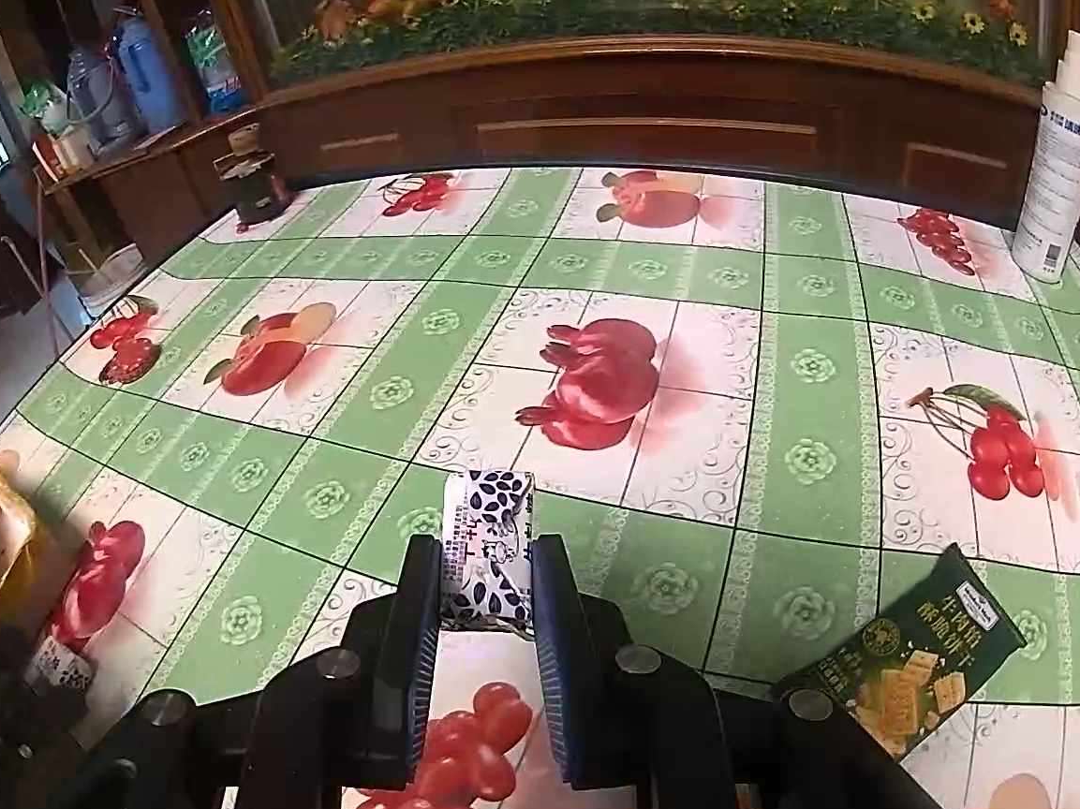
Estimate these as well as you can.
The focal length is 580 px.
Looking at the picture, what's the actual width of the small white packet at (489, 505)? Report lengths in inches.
0.7 inches
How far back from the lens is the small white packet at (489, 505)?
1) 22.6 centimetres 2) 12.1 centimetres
2) 12.1 centimetres
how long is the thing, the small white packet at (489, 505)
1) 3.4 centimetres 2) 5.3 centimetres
1) 3.4 centimetres
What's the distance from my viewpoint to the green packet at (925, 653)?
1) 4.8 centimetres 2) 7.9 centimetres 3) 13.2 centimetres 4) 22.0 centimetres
3) 13.2 centimetres
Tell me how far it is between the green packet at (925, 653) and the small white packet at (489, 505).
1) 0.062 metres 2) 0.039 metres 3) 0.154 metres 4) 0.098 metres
3) 0.154 metres
